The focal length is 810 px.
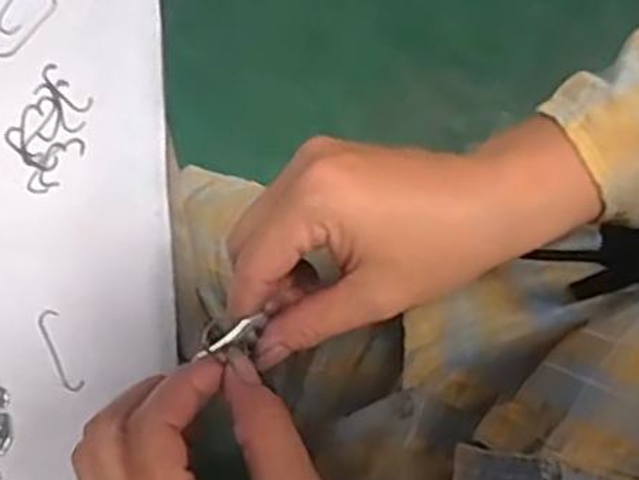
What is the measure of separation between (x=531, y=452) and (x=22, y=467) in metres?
0.247

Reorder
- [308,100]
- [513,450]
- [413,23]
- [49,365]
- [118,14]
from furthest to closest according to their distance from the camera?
[413,23] → [308,100] → [118,14] → [49,365] → [513,450]

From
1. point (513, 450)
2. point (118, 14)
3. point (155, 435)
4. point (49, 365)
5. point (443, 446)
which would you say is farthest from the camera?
point (118, 14)

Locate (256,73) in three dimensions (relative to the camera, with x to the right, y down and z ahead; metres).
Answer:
(-0.097, -0.250, 1.246)

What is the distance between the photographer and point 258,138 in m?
1.195

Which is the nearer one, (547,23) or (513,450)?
(513,450)

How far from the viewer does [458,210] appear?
0.303 m

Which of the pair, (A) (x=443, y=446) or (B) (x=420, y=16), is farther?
(B) (x=420, y=16)

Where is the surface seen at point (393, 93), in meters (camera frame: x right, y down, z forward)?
(0.106, -0.216, 1.252)

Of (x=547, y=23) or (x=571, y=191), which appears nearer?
(x=571, y=191)

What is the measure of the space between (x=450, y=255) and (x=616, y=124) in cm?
7.5

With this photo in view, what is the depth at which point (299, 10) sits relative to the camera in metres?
1.303

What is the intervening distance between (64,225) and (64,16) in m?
0.120

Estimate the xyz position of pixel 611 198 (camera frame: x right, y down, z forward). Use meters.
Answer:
(0.106, -0.014, 0.318)

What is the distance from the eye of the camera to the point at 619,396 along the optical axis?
0.282 meters

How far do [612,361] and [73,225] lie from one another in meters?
0.268

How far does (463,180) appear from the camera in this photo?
0.305 meters

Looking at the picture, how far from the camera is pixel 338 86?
125.2 cm

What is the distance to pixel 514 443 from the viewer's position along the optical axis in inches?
11.93

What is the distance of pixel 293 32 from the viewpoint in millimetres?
1281

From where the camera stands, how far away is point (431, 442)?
0.357 m

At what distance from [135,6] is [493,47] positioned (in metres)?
0.985

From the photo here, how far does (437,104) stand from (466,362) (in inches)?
35.81
